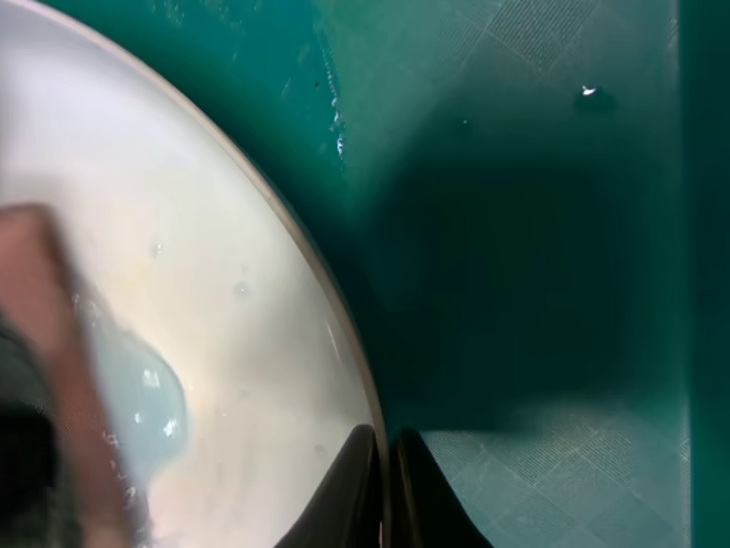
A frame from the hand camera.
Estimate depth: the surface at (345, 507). 63mm.
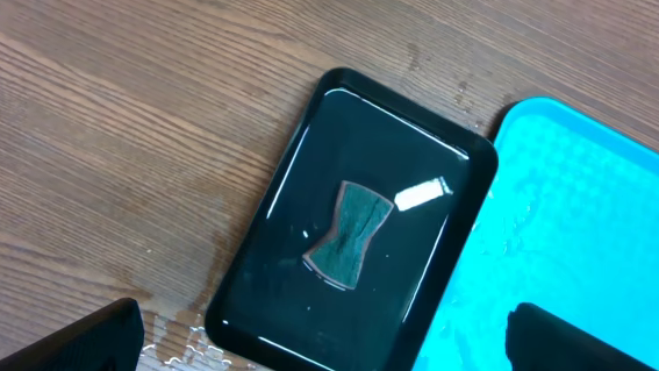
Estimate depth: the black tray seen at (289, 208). 367mm.
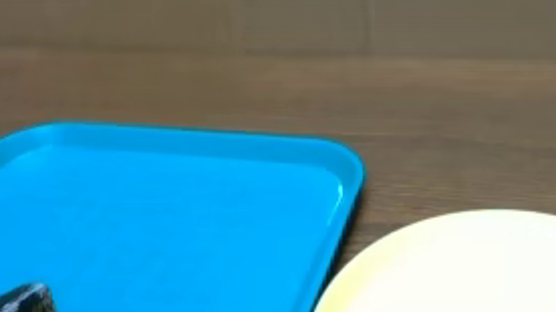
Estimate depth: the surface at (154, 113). 594mm.
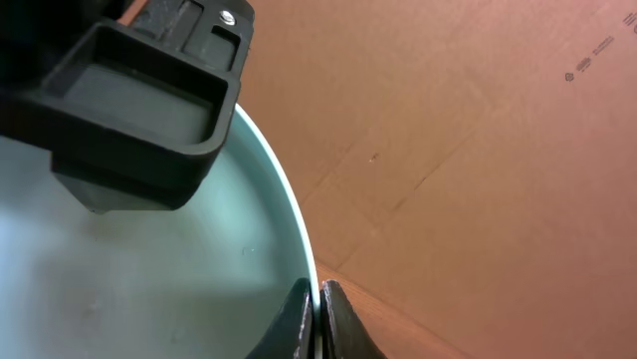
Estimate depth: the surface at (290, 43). 421mm.
